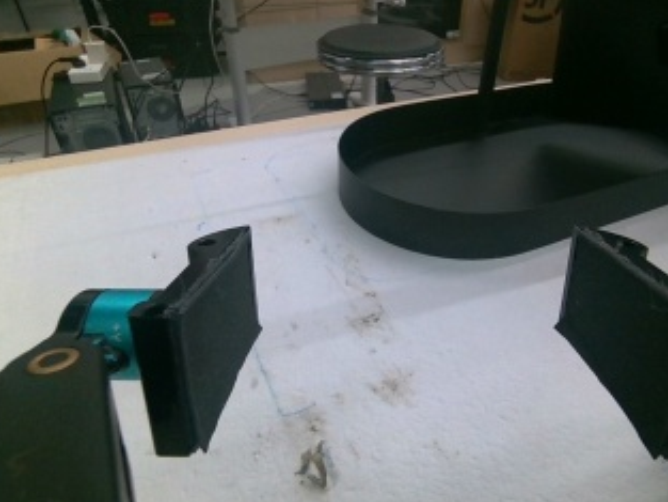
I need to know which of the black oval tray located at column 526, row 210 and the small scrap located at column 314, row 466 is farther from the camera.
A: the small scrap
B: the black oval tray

B

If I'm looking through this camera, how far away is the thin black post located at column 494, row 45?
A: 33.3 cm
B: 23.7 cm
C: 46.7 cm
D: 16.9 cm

A

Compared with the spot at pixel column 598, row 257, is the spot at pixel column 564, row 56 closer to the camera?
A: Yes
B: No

B

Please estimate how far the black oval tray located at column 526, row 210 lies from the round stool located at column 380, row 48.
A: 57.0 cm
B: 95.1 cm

B

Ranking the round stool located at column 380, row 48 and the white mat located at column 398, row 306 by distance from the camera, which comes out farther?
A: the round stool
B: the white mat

A

